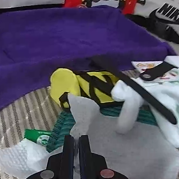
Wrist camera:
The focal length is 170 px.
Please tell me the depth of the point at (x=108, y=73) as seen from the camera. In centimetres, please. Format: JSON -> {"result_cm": 21.8}
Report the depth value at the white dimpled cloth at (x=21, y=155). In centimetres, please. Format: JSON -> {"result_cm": 13.1}
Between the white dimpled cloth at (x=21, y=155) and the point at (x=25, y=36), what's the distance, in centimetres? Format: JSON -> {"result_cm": 24.4}
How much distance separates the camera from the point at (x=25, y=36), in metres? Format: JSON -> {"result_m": 0.304}
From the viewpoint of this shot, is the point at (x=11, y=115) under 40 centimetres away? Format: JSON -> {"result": true}
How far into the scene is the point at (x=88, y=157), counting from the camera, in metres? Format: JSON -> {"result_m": 0.091}
